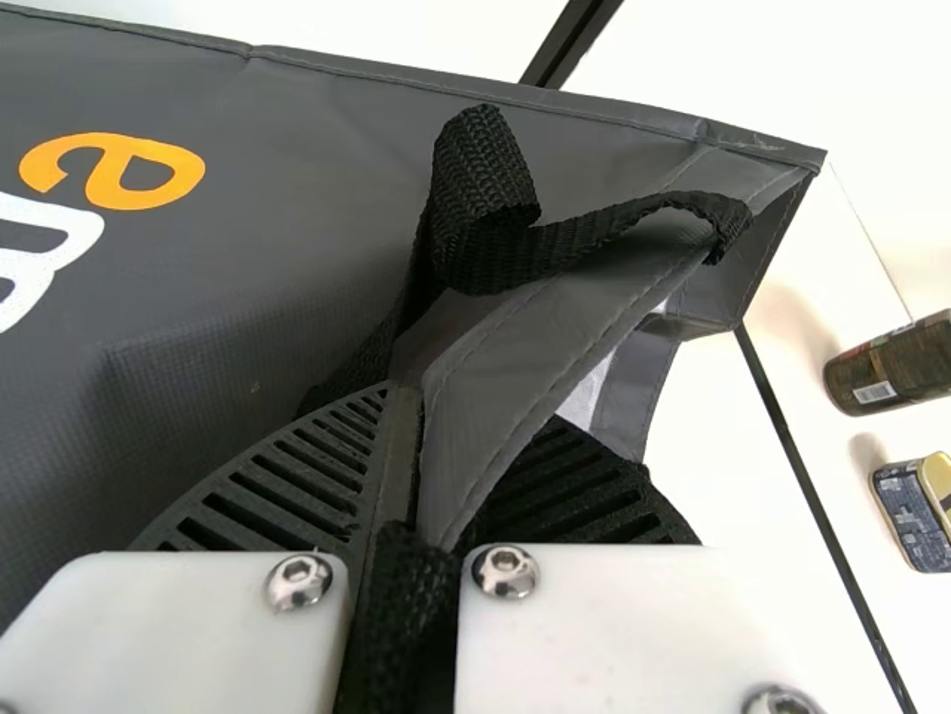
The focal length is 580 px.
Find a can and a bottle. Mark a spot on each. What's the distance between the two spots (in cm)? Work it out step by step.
Can: at (913, 490), depth ≈ 48.9 cm
Bottle: at (899, 368), depth ≈ 47.9 cm
Difference across the image ≈ 10.6 cm
Depth difference = 48.9 - 47.9 = 1.0 cm
Straight-line distance = √(difference across the image² + depth difference²) = √(10.6² + 1.0²) = 10.6 cm
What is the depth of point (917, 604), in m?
0.488
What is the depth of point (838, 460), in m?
0.512
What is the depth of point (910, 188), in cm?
65.0
